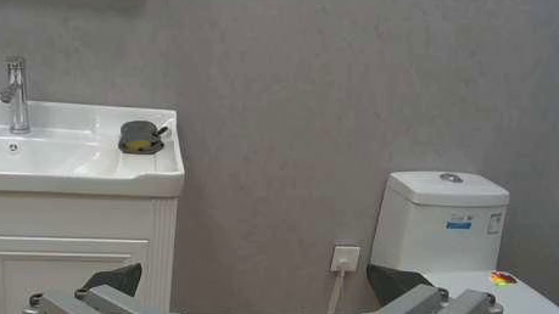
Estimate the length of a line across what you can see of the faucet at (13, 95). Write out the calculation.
Actual span ~ 19.5 cm
Edge pixels: (11, 56), (15, 133)
Span in pixels = sqrt((15 - 11)**2 + (133 - 56)**2) = 77 px
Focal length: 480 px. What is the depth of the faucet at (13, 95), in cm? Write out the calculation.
Distance from the camera = focal length * actual span / span in pixels = 480 * 19.5 / 77 = 121.6 cm
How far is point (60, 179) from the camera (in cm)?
87.2
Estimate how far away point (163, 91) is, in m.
1.330
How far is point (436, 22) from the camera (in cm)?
138.5
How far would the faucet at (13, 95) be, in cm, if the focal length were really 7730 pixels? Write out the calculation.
Distance from the camera = focal length * actual span / span in pixels = 7730 * 19.5 / 77 = 1957.6 cm
